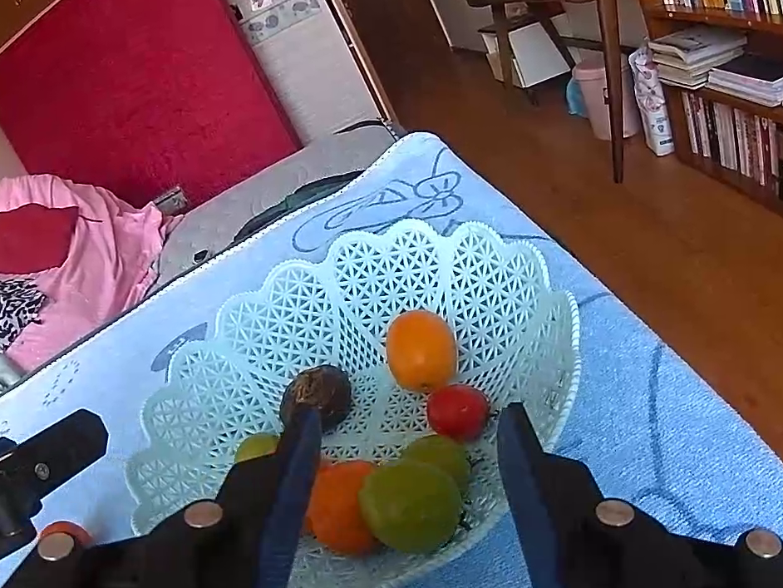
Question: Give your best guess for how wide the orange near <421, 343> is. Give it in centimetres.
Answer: It's about 3.4 cm across.

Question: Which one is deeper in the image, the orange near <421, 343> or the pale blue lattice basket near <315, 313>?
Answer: Probably the pale blue lattice basket.

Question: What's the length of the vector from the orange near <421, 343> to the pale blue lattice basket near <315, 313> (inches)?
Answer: Around 3.4 in.

